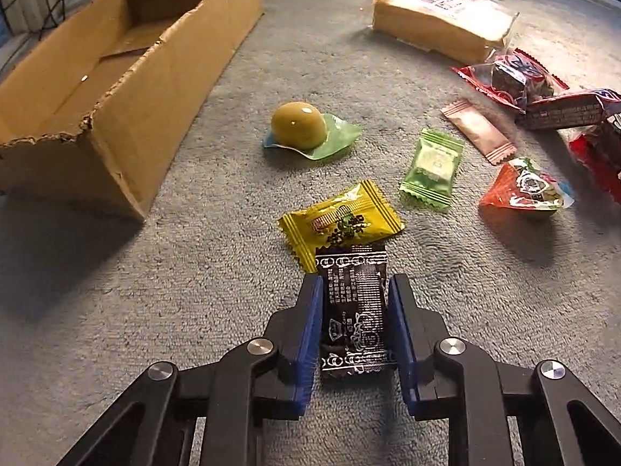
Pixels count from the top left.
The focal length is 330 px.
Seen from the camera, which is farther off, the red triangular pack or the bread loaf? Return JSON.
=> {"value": "bread loaf"}
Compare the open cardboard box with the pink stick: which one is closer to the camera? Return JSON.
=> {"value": "pink stick"}
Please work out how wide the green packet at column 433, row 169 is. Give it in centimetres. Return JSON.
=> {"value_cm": 2.3}
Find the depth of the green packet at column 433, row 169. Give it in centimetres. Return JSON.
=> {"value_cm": 16.5}
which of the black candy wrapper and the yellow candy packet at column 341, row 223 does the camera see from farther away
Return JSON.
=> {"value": "yellow candy packet"}
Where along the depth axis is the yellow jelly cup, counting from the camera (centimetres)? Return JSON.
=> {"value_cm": 16.4}
